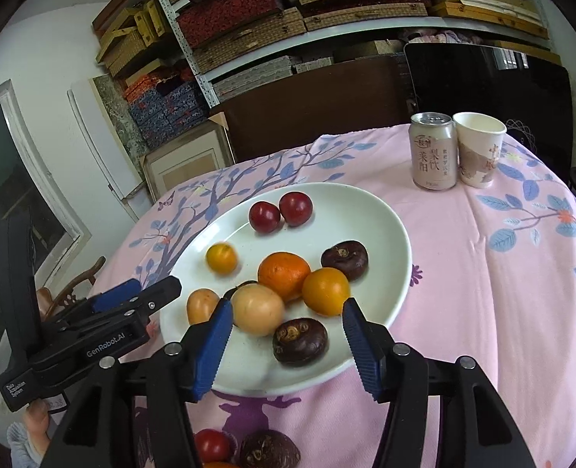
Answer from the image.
Determine whether the pale fruit located at (257, 309) is positioned farther from the camera than point (183, 84). Answer yes or no.
Answer:
No
Determine whether point (419, 232) is positioned farther from the camera than point (146, 122). Answer yes or no.
Answer:
No
Determine whether point (342, 367) is positioned farther from the camera than point (269, 324). Answer yes or no.
Answer:
No
Determine whether point (253, 123) is positioned farther from the camera than point (387, 225). Answer yes or no.
Answer:
Yes
Measure how far the pale fruit located at (257, 309) and point (419, 232) are from each other.
Answer:
7.1 inches
How much is the distance from point (269, 324) to point (342, 367)?
Answer:
2.5 inches
How far is point (146, 122) to point (183, 84)?
Answer:
15.1 inches
